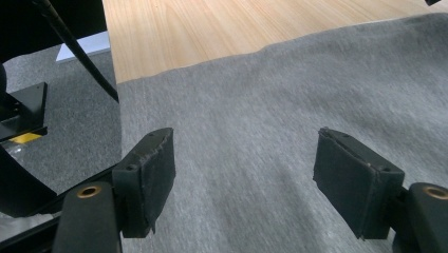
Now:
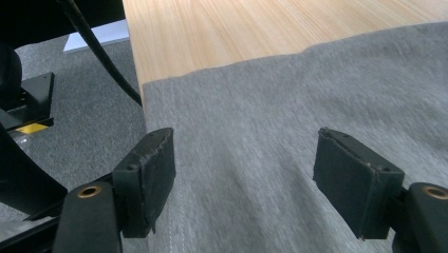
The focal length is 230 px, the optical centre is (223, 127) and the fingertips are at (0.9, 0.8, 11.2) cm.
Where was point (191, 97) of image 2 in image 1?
[160, 93]
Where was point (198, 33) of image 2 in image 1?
[171, 38]
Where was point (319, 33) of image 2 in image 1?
[277, 34]
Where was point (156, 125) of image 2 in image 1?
[130, 119]
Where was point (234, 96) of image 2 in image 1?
[197, 91]
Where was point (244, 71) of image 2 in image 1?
[207, 69]
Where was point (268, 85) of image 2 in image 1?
[227, 81]
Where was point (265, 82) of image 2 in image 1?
[224, 78]
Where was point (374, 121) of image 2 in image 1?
[315, 108]
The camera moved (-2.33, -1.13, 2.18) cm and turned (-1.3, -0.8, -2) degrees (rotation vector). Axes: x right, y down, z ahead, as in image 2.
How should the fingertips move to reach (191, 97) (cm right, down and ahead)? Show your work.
In image 1: (160, 93)
Lens distortion: small
Without the rotation = (160, 93) rotated by (1.3, 0.8, 2) degrees = (165, 86)
Shift in x = 165 − 191 = -26 px
Pixels from centre = 165 − 223 = -58 px
Depth = (focal length × move right − pixels from centre × move ahead) / shift = (230 × (-2.33) − (-58) × 2.18) / (-26) = (-535.9 − (-126.44)) / (-26) = -409.46 / (-26) = 15.7 cm
Right of the camera = (x − centre x) × depth / focal length = (191 − 223) × 15.7 / 230 = -2.2 cm
Down from the camera = (y − centre y) × depth / focal length = (97 − 127) × 15.7 / 230 = -2.0 cm
Offset = (right, down, depth) − fingertips = (-2.2, -2.0, 15.7) − (0.9, 0.8, 11.2) = (-3.1, -2.8, 4.5) cm
Between the fingers? no
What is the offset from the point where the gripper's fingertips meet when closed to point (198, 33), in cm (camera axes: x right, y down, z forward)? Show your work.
In image 1: (171, 38)
Lens distortion: small
Without the rotation = (171, 38) rotated by (1.3, 0.8, 2) degrees = (177, 30)
Shift in x = 177 − 198 = -21 px
Pixels from centre = 177 − 223 = -46 px
Depth = (focal length × move right − pixels from centre × move ahead) / shift = (230 × (-2.33) − (-46) × 2.18) / (-21) = (-535.9 − (-100.28)) / (-21) = -435.62 / (-21) = 20.7 cm
Right of the camera = (x − centre x) × depth / focal length = (198 − 223) × 20.7 / 230 = -2.2 cm
Down from the camera = (y − centre y) × depth / focal length = (33 − 127) × 20.7 / 230 = -8.5 cm
Offset = (right, down, depth) − fingertips = (-2.2, -8.5, 20.7) − (0.9, 0.8, 11.2) = (-3.1, -9.3, 9.5) cm
Between the fingers? no
